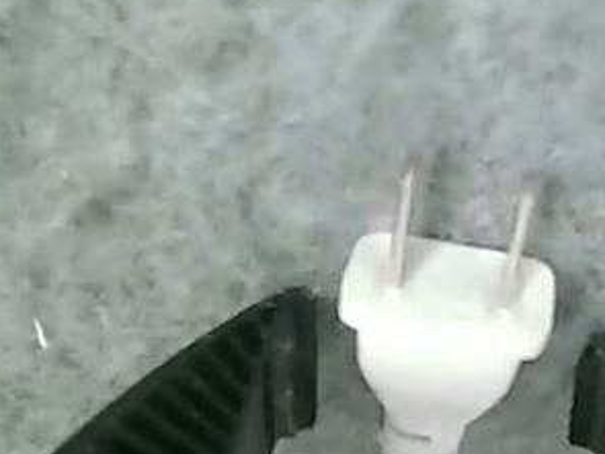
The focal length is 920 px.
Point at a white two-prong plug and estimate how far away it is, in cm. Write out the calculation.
Location: (446, 315)
Opposite edges: (346, 269), (512, 383)
Apparent span = sqrt((512 - 346)**2 + (383 - 269)**2) = 201 px
True span ~ 2.5 cm
Depth = focal length * true span / apparent span = 920 * 2.5 / 201 = 11.4 cm
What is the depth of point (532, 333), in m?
0.11
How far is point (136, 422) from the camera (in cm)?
9.8
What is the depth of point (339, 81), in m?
0.10
